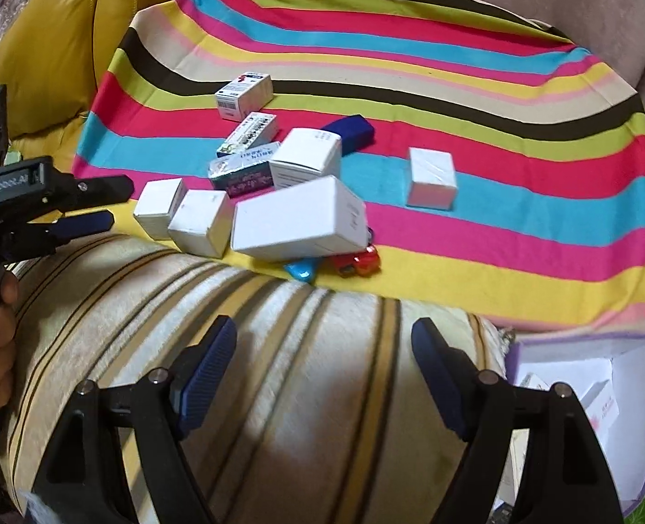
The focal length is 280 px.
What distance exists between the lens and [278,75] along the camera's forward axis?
0.374m

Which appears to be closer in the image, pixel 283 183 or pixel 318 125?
pixel 283 183

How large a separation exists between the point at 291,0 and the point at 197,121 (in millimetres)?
410

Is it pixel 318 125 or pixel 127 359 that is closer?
pixel 127 359

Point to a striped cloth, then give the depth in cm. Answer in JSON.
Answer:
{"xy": [458, 242], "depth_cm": 22.2}

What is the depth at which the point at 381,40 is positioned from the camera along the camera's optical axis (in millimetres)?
427

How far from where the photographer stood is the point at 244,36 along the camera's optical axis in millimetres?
431

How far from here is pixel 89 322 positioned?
120 mm

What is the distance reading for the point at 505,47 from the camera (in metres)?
0.362

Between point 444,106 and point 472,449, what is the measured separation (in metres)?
0.395

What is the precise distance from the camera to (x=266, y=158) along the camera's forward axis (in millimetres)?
231

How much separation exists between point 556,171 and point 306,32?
53.8 cm

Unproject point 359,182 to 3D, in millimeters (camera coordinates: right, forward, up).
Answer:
(34, 255, 74)

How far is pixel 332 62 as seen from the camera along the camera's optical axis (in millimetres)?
391

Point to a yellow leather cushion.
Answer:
[59, 49]

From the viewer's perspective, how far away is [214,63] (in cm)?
40.3

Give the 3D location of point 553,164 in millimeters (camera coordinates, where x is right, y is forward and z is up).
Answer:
(297, 258, 120)

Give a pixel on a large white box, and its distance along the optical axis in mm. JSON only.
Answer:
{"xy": [297, 223], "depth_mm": 159}

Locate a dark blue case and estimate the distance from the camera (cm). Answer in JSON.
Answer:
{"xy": [349, 129], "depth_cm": 25.7}

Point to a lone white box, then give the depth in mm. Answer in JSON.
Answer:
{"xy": [430, 177], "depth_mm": 212}

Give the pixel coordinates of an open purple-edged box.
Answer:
(604, 398)

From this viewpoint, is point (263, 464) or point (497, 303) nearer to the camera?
point (263, 464)

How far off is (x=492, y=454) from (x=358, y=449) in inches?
2.50
